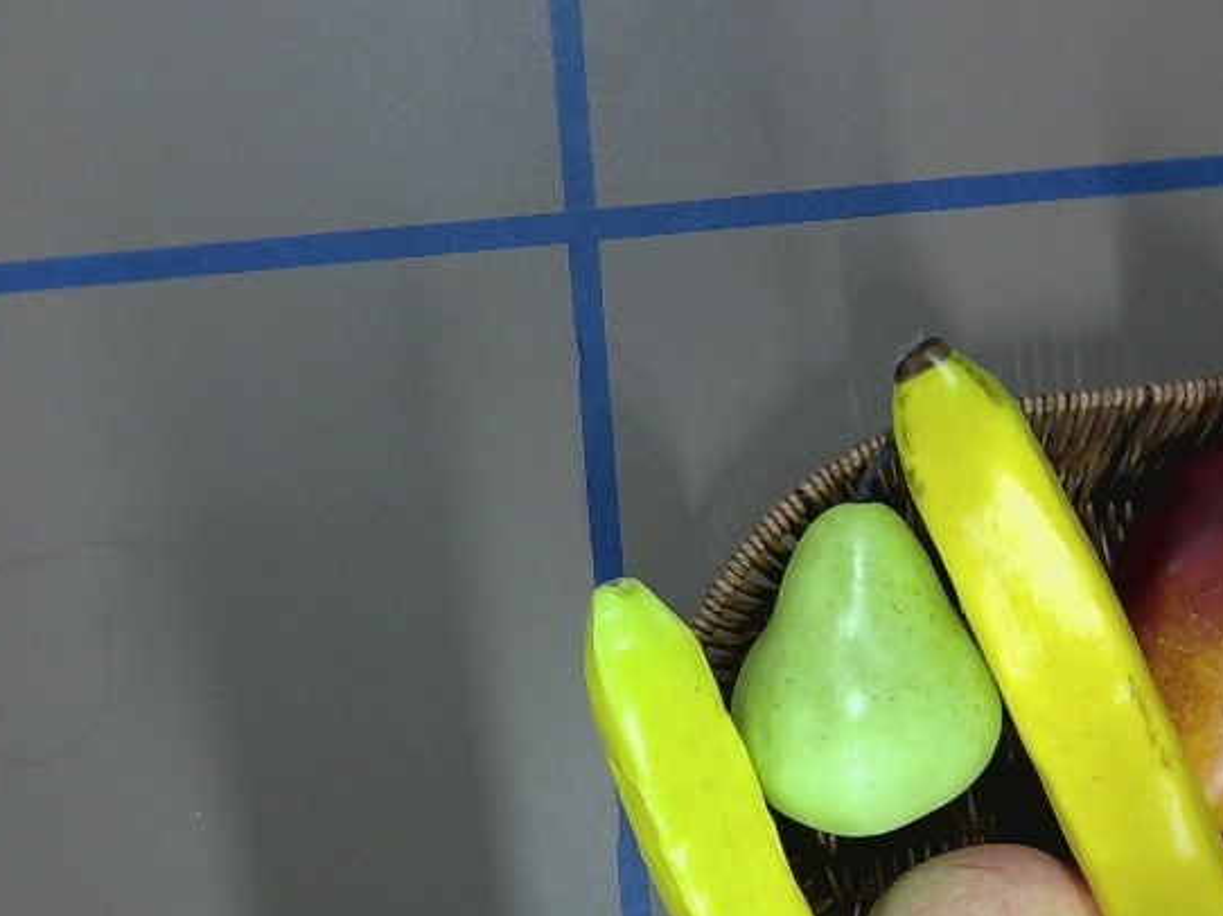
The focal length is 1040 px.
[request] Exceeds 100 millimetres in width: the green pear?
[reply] No.
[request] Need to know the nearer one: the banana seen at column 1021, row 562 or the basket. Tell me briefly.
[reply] That would be the banana.
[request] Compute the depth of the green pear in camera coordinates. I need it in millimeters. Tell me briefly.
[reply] Estimated at 273 millimetres.
